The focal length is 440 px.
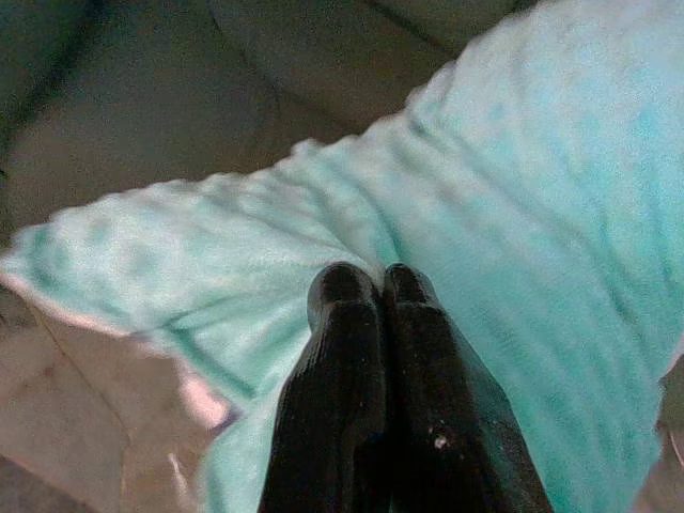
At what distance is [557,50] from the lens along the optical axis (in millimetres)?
156

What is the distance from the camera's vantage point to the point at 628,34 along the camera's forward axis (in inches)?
5.65

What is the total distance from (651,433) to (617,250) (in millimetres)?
56

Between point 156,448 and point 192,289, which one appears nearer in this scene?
point 192,289

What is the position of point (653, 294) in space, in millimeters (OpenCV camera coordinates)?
(99, 12, 139)

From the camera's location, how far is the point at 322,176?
0.518 ft

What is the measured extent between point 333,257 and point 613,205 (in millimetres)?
96

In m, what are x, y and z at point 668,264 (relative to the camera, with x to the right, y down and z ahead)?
(0.112, 0.003, 0.149)

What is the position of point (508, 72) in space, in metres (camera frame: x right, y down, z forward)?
(0.062, -0.071, 0.165)

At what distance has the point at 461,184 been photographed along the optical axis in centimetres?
15.3

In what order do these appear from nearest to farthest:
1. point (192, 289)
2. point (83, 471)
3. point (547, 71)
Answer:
point (192, 289)
point (547, 71)
point (83, 471)

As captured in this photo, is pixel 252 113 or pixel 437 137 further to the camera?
pixel 252 113

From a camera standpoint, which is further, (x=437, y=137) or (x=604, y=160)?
(x=437, y=137)

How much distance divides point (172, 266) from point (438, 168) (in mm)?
98

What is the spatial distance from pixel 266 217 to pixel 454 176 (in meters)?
0.070

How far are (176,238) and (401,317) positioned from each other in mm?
86

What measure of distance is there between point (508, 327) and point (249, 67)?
39.7 cm

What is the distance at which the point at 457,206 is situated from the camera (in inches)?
5.79

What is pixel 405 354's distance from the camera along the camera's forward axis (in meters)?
0.066

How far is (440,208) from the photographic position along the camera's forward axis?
14.6cm

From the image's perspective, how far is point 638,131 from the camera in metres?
0.138

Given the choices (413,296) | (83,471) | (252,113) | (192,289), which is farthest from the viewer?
(83,471)

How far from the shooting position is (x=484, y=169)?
0.157 metres
